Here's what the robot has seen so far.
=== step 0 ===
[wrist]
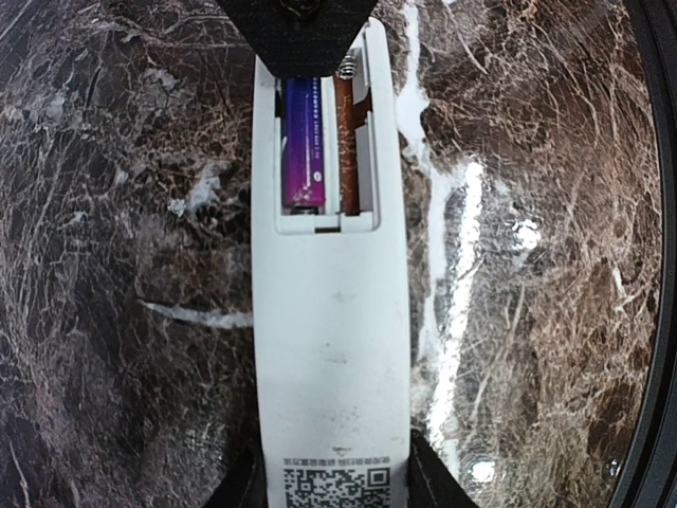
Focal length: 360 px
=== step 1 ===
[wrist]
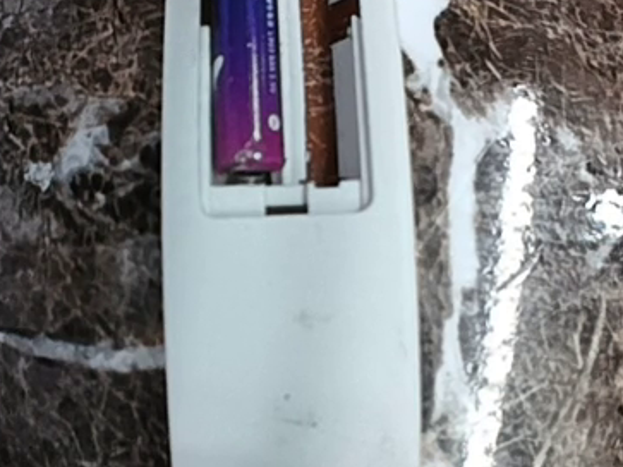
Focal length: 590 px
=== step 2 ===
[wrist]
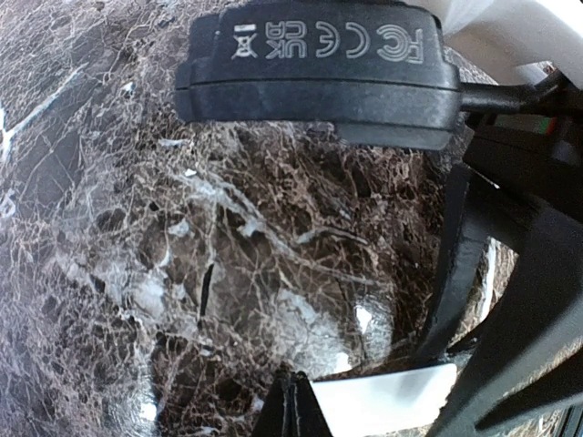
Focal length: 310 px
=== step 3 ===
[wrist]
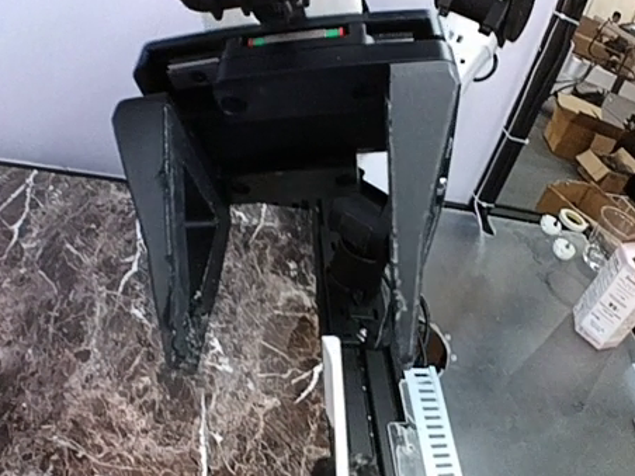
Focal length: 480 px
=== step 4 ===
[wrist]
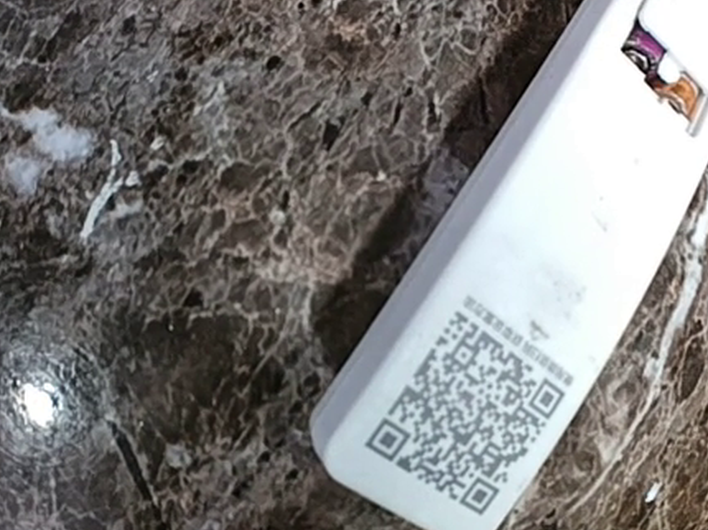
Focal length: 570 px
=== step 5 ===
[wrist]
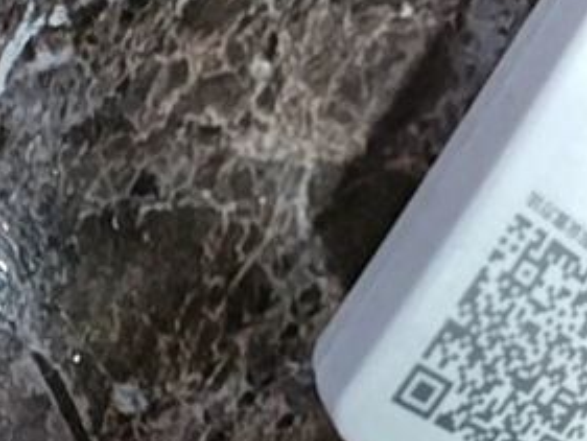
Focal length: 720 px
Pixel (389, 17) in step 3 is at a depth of 14.1 cm.
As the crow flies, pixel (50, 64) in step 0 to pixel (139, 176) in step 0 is 8.3 cm.
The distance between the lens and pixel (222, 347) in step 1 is 7.7 cm.
